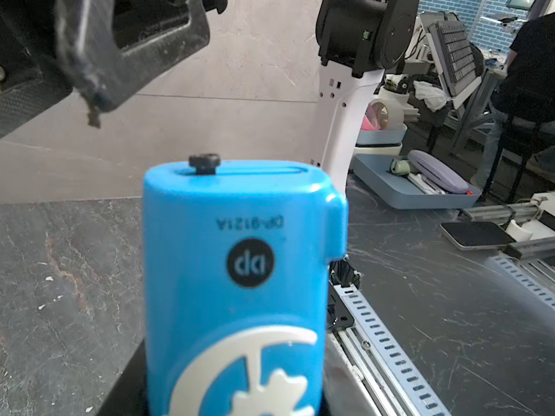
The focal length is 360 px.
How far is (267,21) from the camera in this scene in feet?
2.27

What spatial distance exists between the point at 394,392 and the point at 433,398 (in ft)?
0.17

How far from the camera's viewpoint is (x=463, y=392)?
0.54 meters

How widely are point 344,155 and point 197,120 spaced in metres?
0.39

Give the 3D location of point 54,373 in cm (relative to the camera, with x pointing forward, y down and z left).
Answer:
(41.3, 17.6, 25.7)

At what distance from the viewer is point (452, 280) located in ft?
2.35

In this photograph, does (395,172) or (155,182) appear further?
(395,172)

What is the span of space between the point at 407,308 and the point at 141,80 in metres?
0.62

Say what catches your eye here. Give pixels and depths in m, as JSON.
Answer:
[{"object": "blue flashlight", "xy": [233, 290], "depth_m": 0.061}, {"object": "small black knob", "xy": [202, 164], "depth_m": 0.063}]

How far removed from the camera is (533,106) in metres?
2.29

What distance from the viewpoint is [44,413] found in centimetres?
38.1

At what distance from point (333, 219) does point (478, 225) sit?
0.91 metres

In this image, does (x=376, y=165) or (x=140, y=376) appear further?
(x=376, y=165)

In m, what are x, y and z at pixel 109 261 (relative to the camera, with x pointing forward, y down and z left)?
(0.553, 0.077, 0.266)

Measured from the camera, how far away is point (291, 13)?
0.70 m

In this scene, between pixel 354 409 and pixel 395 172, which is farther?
pixel 395 172

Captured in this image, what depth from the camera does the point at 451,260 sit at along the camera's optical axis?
2.503ft

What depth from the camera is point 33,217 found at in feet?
1.92
